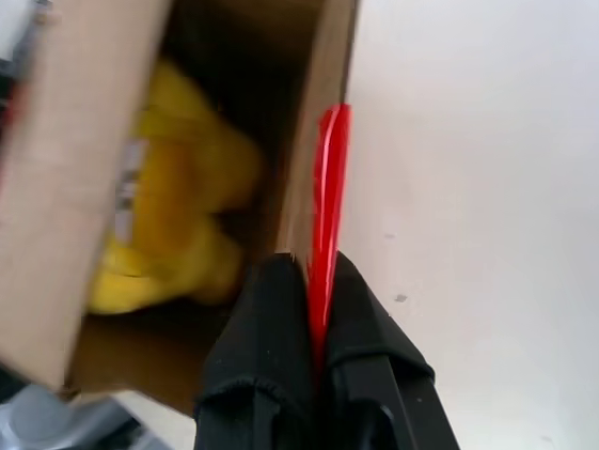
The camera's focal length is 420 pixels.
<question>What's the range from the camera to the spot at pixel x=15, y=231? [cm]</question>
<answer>12.0 centimetres.</answer>
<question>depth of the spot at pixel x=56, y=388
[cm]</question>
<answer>10.8 centimetres.</answer>
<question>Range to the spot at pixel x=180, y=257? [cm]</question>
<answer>16.2 centimetres.</answer>
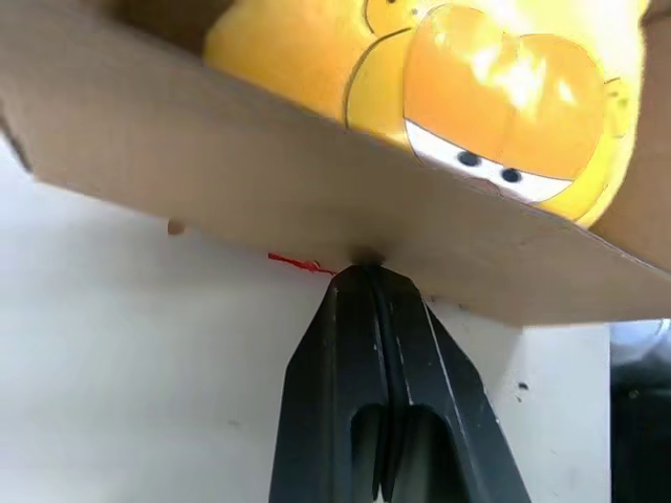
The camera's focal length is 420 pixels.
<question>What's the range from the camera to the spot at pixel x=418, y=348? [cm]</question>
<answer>6.6 centimetres.</answer>
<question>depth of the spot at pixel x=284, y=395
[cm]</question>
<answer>6.0 centimetres.</answer>
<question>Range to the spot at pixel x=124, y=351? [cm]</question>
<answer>9.8 centimetres.</answer>
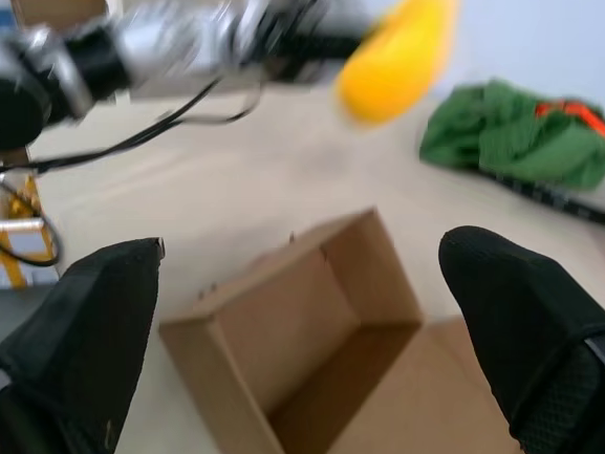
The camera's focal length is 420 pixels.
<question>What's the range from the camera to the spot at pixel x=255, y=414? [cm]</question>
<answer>18.4 centimetres.</answer>
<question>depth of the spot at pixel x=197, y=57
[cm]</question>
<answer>30.2 centimetres.</answer>
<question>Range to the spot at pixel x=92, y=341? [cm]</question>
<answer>6.4 centimetres.</answer>
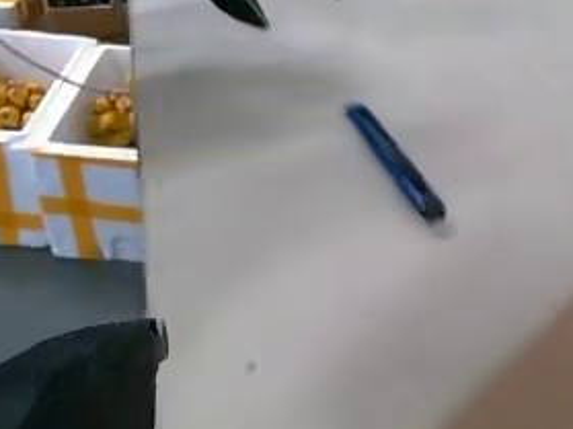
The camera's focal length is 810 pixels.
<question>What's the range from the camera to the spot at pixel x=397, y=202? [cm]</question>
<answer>42.0 centimetres.</answer>
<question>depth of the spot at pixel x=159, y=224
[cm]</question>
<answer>40.2 centimetres.</answer>
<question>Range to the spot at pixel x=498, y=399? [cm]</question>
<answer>23.0 centimetres.</answer>
